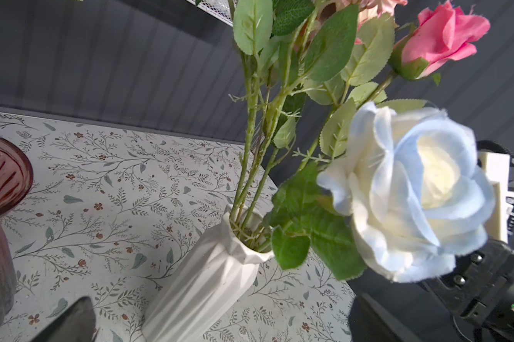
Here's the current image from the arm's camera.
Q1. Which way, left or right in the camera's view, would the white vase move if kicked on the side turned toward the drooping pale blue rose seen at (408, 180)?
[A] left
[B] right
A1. A

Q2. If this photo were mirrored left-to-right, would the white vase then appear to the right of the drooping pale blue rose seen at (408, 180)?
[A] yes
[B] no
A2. A

